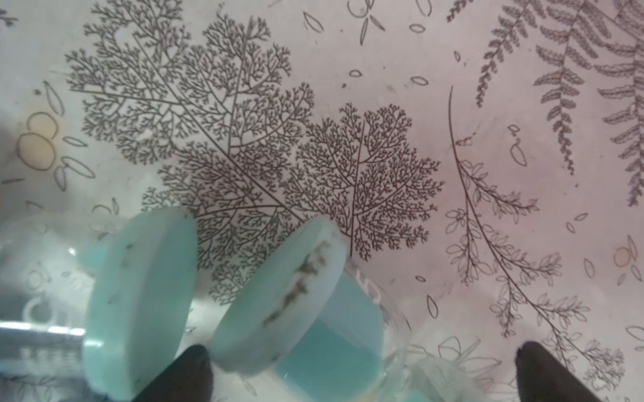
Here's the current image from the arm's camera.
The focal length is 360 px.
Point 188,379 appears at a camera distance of 9.4 cm.
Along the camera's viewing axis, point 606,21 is 10.9 cm out.
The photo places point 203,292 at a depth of 12.7 cm.
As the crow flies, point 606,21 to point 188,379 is 16.4 cm.
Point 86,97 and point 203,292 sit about 6.7 cm from each other.
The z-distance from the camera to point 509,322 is 13.3 cm.
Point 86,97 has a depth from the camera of 11.3 cm.
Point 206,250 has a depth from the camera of 12.4 cm.
